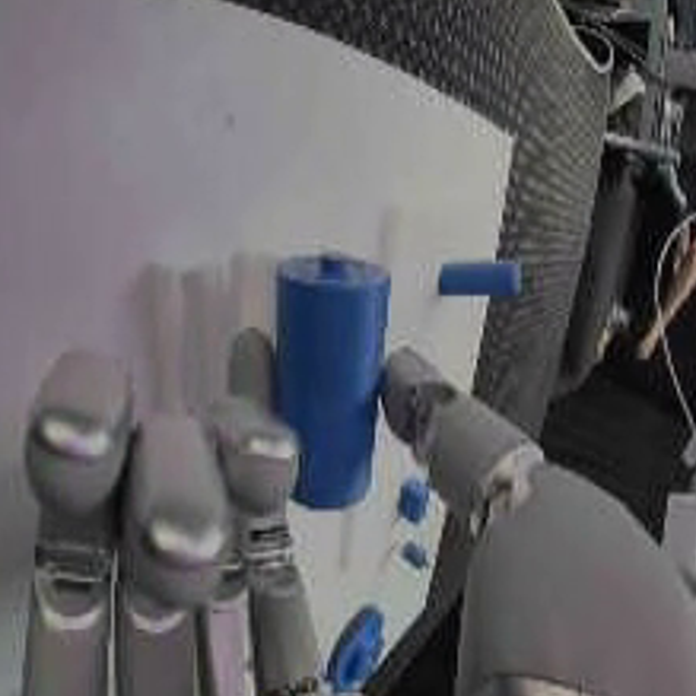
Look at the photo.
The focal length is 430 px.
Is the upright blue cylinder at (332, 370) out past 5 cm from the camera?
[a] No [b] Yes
[b]

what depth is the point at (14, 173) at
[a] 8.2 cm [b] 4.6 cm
[a]

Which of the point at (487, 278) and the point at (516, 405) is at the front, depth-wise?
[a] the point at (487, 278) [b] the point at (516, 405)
[a]

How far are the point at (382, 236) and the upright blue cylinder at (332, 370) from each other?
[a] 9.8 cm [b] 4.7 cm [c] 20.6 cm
[a]

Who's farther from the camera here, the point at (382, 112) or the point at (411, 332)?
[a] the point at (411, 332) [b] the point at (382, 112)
[a]

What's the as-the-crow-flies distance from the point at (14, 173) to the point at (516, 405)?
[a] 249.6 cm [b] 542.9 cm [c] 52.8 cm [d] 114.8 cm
[c]

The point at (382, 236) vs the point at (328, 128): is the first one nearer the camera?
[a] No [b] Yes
[a]

